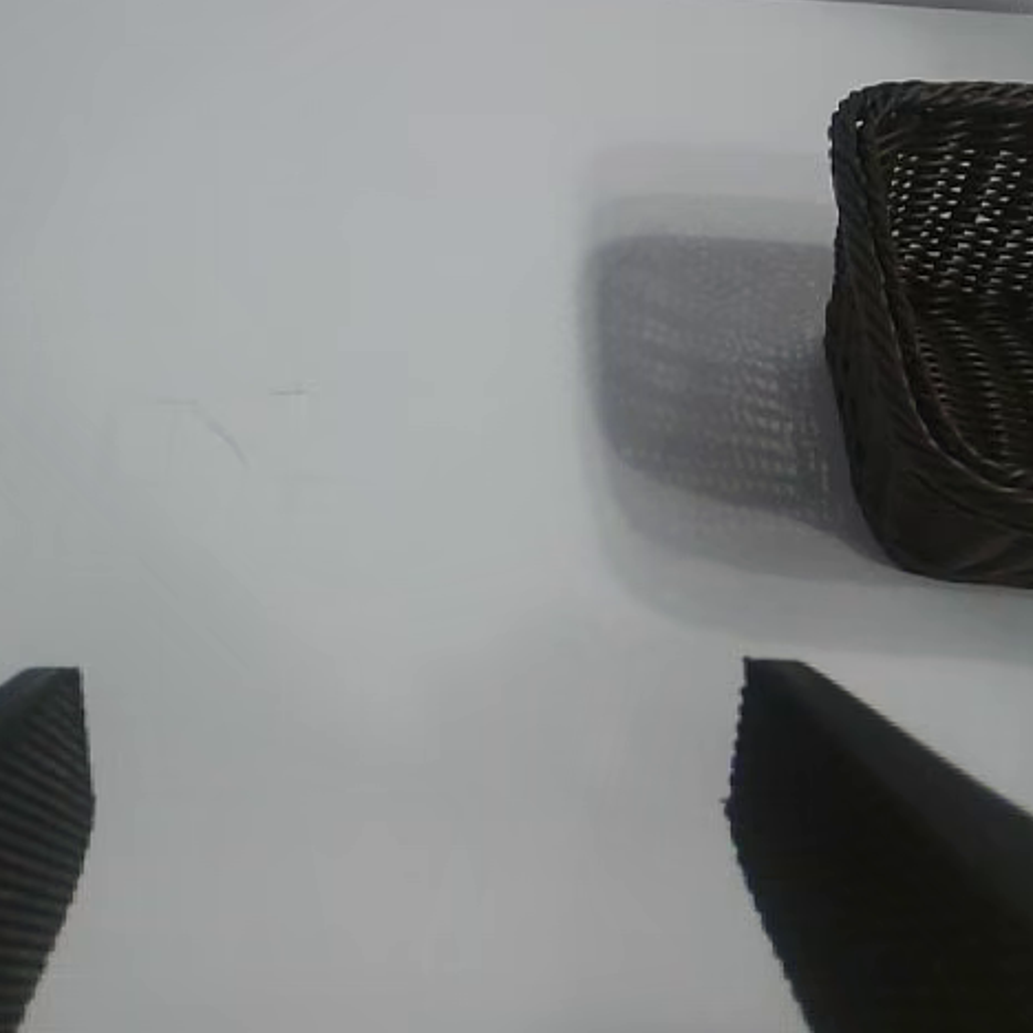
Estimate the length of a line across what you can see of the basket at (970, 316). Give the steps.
Physical size ≈ 18.8 cm
Opposite edges: (970, 84), (970, 579)
Size in pixels = 579 − 84 = 495 px
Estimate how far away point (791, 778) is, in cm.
10.9
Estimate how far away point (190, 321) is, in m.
0.479
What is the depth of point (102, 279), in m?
0.492
